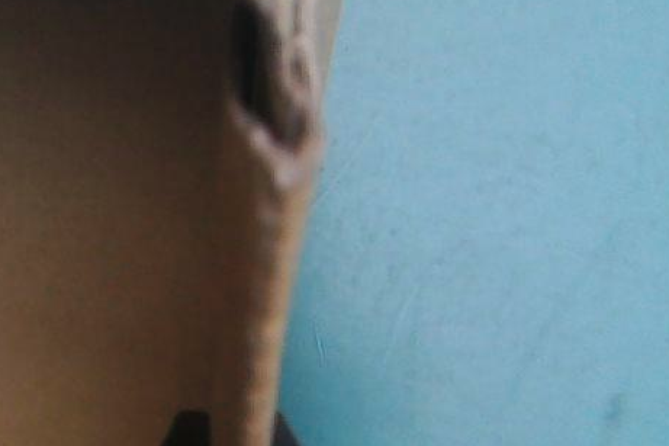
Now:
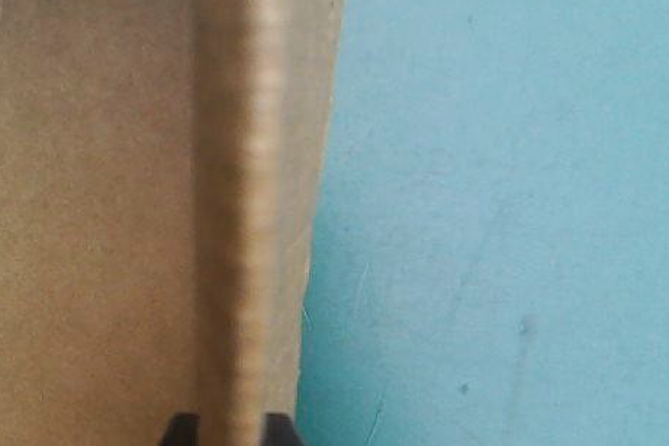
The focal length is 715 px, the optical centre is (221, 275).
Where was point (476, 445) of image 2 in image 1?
out of view
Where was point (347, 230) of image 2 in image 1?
[402, 215]
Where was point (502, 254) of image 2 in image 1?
[615, 284]
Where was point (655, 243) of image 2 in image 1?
out of view
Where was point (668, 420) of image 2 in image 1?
out of view
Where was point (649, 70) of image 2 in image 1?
out of view
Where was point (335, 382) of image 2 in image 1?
[352, 430]
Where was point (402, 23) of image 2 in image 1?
out of view
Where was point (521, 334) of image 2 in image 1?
[620, 400]
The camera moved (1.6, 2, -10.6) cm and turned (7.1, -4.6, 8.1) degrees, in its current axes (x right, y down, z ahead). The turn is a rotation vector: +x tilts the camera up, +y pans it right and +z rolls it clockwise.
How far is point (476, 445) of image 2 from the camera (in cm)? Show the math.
In image 1: out of view, so can't triangulate
Depth by eye ≈ 30.7 cm
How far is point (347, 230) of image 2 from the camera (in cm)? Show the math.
In image 1: (402, 215)
Lens distortion: small
With the camera's turn undone = (402, 215) rotated by (-7.1, 4.6, -8.1) degrees = (459, 274)
Parallax in x = 459 − 347 = 112 px
Pixels from centre = 459 − 221 = 238 px
Depth = (focal length × move right − pixels from centre × move ahead) ÷ parallax = (715 × 1.6 − 238 × (-10.6)) ÷ 112 = (1144 − (-2522.8)) ÷ 112 = 3666.8 ÷ 112 = 32.7 cm
